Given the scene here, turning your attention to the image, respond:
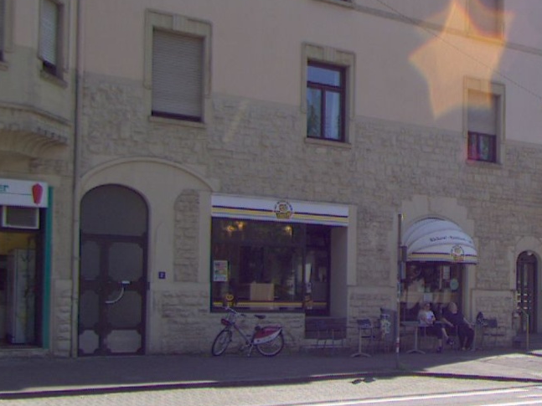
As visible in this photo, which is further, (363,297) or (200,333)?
(363,297)

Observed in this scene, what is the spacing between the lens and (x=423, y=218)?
2175 cm

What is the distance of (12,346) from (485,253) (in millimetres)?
12416

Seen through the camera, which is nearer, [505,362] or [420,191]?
[505,362]

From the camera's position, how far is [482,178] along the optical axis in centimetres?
2300

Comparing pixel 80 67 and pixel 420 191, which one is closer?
pixel 80 67

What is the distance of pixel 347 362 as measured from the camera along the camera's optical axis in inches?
648

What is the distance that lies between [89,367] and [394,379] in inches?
211

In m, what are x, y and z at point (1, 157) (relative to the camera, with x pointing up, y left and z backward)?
(0.80, 5.21, -17.90)

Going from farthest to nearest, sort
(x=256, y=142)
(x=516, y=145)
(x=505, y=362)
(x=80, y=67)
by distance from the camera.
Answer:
(x=516, y=145)
(x=256, y=142)
(x=80, y=67)
(x=505, y=362)

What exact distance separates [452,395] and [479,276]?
35.0ft

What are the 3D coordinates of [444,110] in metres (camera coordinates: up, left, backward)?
(2.49, -4.82, -22.74)

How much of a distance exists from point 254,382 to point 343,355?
3.95m

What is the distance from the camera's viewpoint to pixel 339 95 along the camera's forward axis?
21.8m

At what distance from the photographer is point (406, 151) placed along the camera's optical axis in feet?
72.4

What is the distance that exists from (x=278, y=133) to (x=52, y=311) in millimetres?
6535

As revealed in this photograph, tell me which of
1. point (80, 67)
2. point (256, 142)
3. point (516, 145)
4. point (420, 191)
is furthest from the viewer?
point (516, 145)

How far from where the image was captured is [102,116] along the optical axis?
18908mm

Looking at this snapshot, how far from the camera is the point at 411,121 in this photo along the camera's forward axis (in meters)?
22.3

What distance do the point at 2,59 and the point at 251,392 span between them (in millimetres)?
8041

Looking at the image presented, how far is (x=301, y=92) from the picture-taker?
21.1m

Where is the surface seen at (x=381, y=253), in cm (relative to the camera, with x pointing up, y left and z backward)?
(-124, -289, -2146)

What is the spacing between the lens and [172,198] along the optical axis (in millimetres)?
19327
